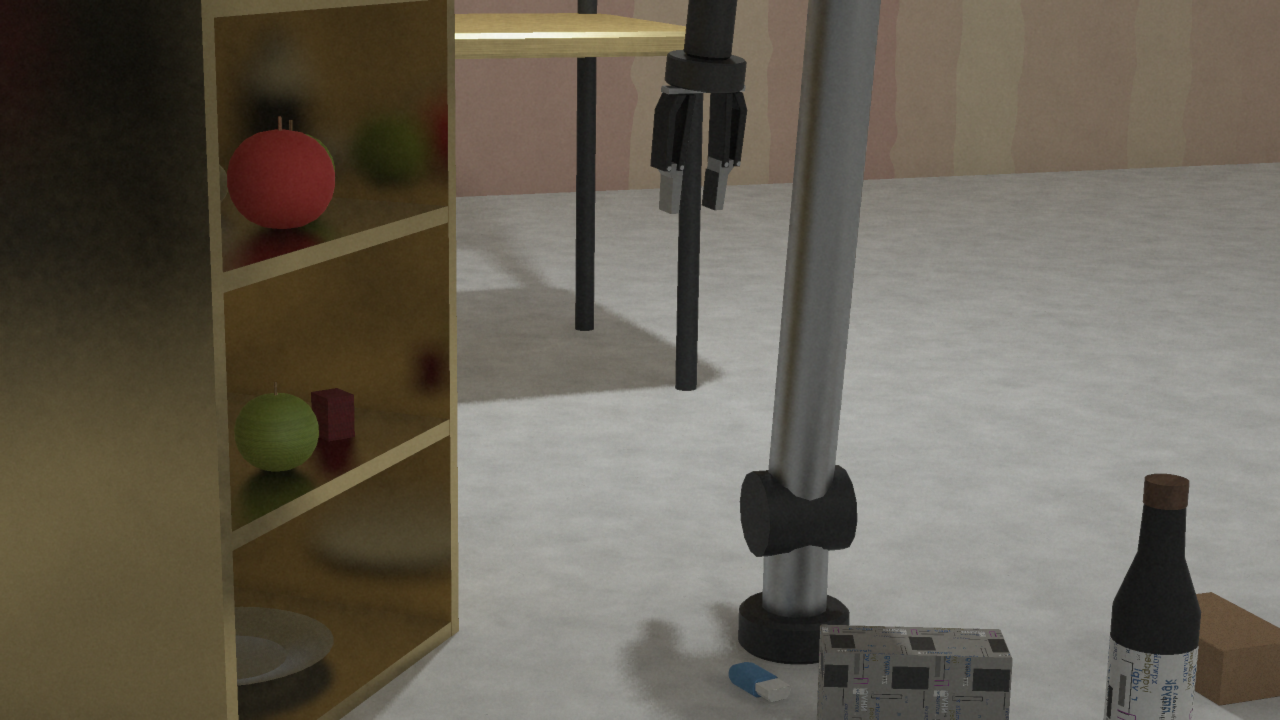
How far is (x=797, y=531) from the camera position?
156.7 cm

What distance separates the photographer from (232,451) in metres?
1.489

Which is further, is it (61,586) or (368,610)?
(368,610)

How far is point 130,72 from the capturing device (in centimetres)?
123.5

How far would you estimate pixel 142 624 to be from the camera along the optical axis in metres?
1.325

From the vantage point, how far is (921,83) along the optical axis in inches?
175.98

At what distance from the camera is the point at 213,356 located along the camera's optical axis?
1257mm

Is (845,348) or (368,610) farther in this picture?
(368,610)

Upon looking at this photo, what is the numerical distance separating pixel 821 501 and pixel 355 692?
0.404 metres

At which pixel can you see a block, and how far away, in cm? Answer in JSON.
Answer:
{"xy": [334, 413], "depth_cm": 151.9}

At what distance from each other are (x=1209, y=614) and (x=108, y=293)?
3.005 ft

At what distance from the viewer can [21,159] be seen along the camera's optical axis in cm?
128.0

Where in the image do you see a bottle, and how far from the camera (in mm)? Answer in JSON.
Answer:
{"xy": [1155, 615], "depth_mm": 1310}

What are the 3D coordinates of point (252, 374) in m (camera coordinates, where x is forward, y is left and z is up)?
(1.655, 0.334, -0.013)

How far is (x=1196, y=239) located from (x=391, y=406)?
8.139 ft

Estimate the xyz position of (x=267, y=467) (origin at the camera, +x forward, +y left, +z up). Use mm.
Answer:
(1423, 276, -80)

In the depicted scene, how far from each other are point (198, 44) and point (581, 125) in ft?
5.135

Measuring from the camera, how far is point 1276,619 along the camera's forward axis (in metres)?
1.707
